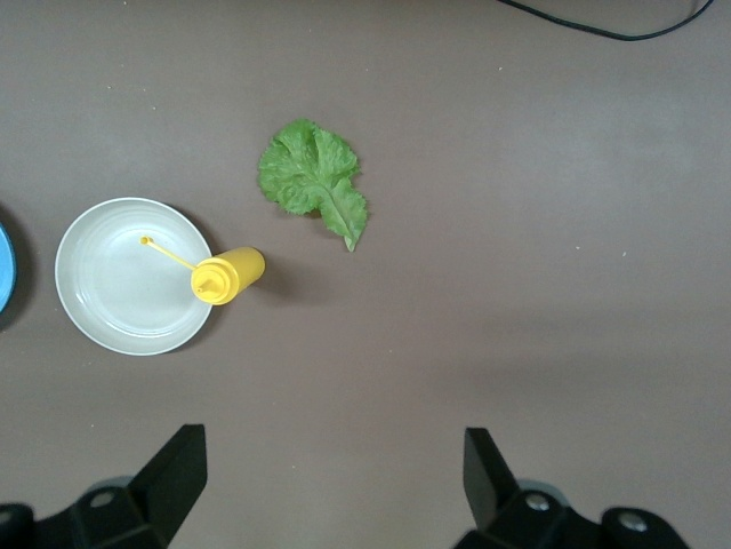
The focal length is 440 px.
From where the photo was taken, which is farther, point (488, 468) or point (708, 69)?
point (708, 69)

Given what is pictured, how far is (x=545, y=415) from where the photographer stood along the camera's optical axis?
0.616 metres

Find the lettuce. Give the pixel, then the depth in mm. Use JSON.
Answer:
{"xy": [314, 177], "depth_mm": 549}

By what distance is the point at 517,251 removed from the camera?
58.3 cm

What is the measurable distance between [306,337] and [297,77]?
33.1 centimetres

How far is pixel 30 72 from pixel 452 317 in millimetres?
607

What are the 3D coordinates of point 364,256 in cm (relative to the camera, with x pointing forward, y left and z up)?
(57.8, 0.4, 2.5)

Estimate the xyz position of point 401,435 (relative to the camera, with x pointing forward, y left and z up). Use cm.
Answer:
(61.4, -4.6, -22.1)

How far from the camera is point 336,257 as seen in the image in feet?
1.895

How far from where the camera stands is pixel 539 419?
0.617 metres

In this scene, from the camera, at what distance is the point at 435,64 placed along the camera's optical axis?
0.546 meters

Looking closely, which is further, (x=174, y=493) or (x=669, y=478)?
(x=669, y=478)

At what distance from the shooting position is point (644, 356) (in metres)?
0.609

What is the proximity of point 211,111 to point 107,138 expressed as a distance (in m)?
0.135

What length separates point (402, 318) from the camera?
1.938 feet

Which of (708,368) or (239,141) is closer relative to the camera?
(239,141)

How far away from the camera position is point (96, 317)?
22.25 inches

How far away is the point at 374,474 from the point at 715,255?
0.555m
